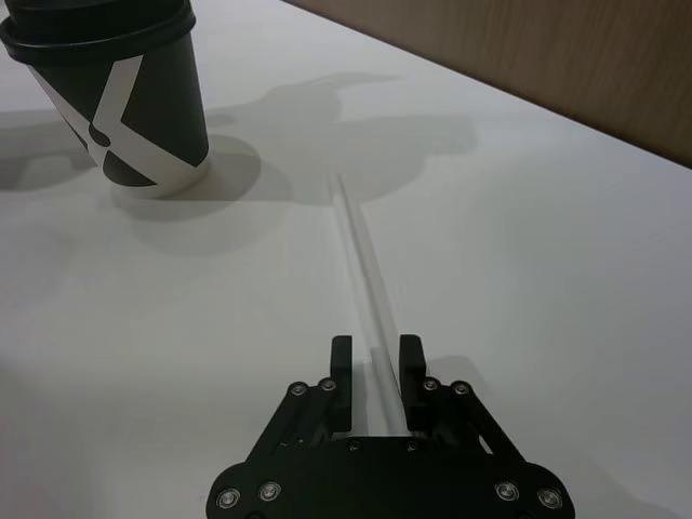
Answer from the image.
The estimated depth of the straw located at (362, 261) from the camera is 22 cm.
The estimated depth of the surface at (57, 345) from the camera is 19 cm.
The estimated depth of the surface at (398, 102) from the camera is 33 cm.
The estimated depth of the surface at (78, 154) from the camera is 30 cm.
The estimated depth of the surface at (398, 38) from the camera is 41 cm.
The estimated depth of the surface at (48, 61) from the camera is 19 cm.
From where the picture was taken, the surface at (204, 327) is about 20 cm away.
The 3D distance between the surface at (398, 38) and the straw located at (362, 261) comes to 29 cm.
